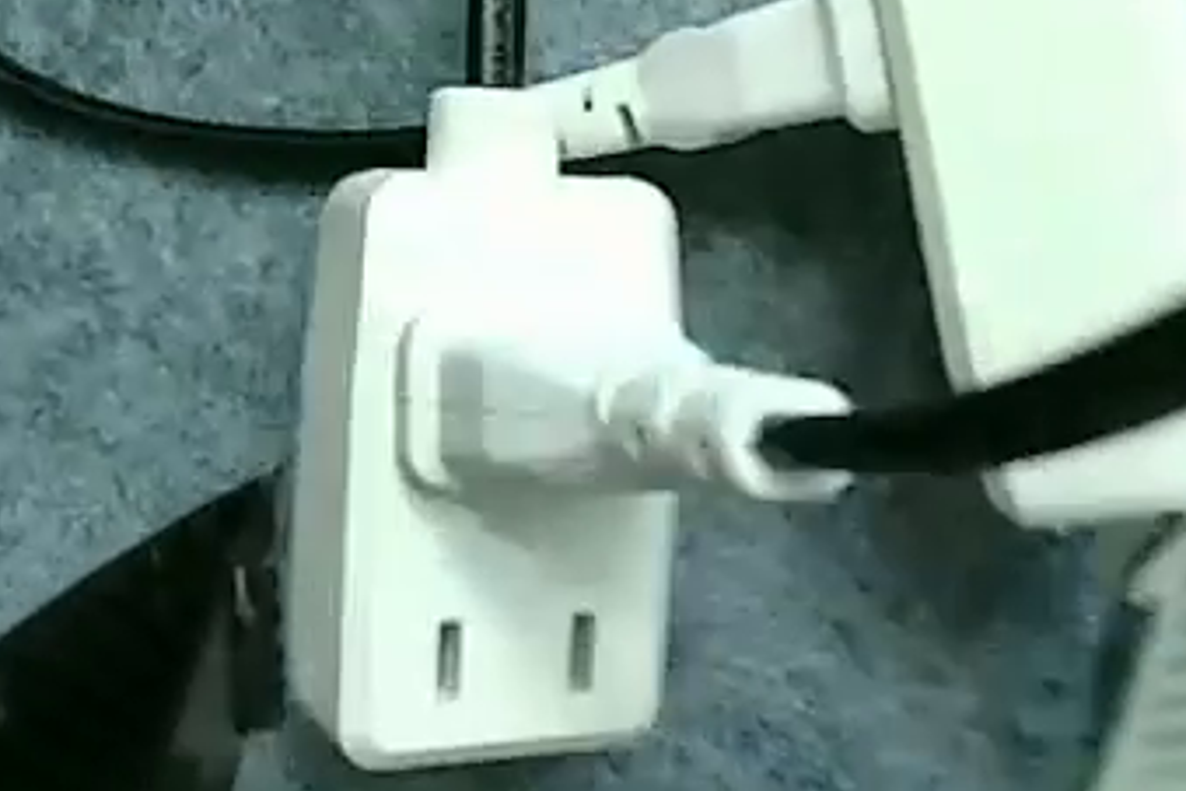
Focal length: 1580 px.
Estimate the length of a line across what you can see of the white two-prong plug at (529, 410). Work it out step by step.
Real span ≈ 5.0 cm
Endpoints: (301, 700), (674, 228)
Span in the image = √((674 - 301)² + (700 - 228)²) = 602 px
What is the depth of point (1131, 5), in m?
0.107
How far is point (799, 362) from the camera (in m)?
0.142
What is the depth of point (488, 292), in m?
0.125
